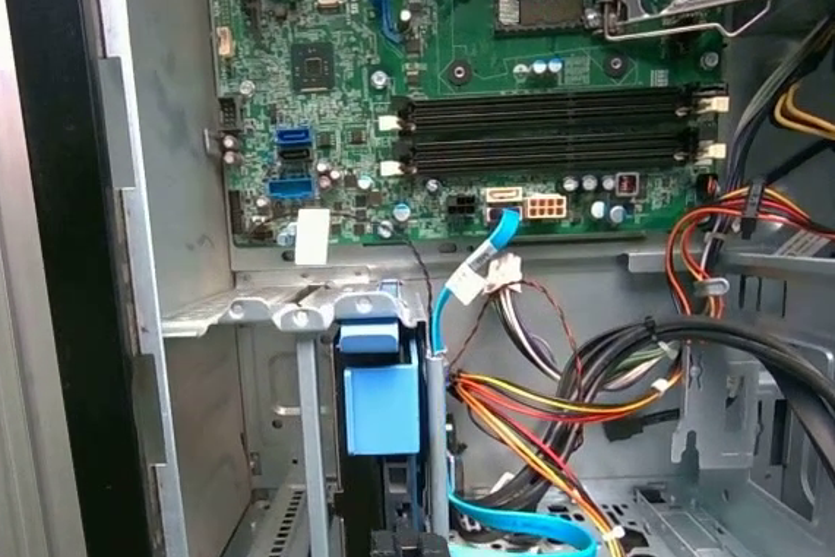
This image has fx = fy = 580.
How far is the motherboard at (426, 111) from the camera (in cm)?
27.4
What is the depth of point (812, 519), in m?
0.23
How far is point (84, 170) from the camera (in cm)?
14.3
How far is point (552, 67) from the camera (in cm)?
27.3
